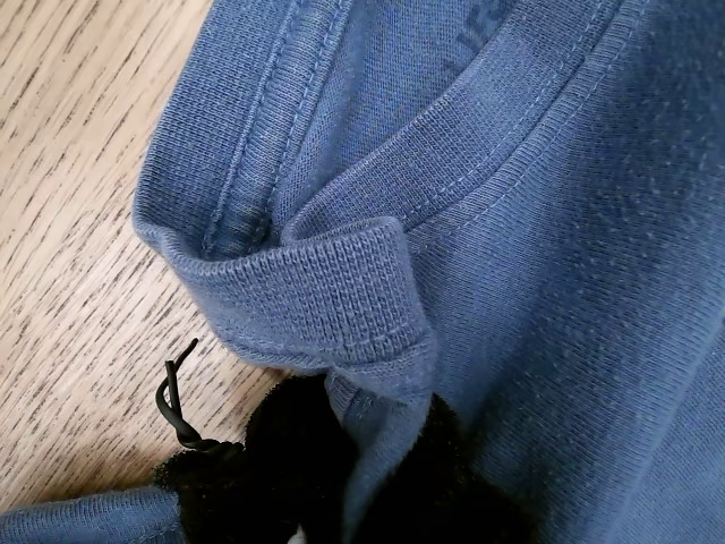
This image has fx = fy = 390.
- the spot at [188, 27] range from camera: 6.7cm.
